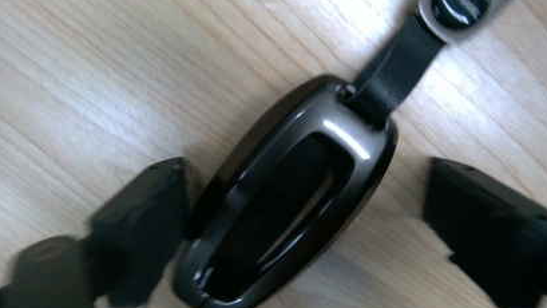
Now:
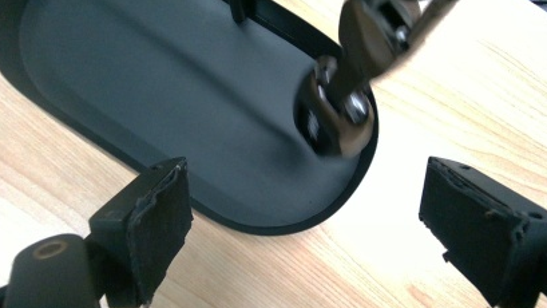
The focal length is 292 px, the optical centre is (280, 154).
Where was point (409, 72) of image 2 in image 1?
out of view
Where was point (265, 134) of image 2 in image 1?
out of view
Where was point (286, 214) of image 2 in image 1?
out of view
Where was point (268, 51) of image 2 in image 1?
out of view
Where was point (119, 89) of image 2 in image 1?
out of view
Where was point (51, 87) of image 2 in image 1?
out of view
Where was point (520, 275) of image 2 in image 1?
on the gripper
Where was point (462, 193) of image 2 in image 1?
on the gripper
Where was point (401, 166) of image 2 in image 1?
out of view
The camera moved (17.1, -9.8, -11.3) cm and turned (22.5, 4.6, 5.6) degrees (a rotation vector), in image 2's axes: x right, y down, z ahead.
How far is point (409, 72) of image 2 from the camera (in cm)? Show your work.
In image 1: out of view, so can't triangulate
Estimated depth ≈ 24.4 cm
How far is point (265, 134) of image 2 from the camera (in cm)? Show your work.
In image 1: out of view, so can't triangulate
Estimated depth ≈ 23.0 cm
